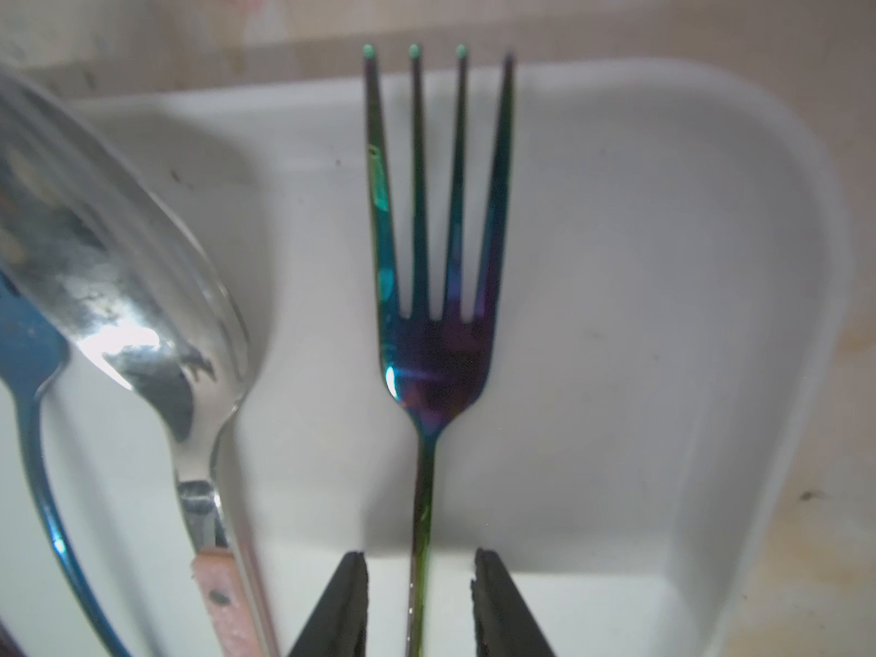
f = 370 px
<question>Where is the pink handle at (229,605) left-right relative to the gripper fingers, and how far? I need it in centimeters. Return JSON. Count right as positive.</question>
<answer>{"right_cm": -6.1}</answer>
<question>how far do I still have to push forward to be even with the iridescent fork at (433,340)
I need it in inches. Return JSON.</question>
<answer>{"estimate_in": 0.2}</answer>
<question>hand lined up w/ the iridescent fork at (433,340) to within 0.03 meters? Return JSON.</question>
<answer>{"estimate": false}</answer>
